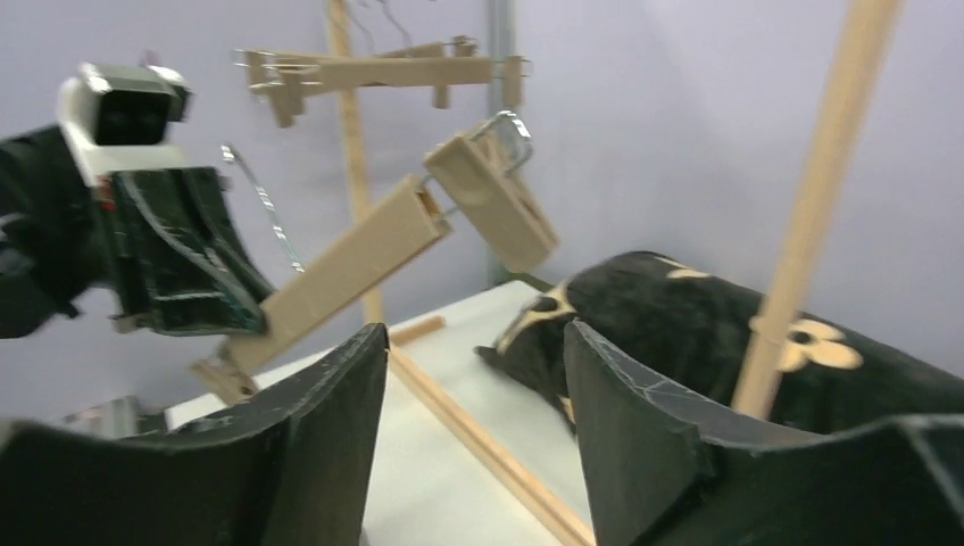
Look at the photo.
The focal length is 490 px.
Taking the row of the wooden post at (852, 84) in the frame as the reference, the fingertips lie below it.
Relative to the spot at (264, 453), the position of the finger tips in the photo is higher.
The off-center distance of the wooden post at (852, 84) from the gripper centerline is 17 centimeters right.
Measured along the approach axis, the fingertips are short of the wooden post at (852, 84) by 12 centimeters.
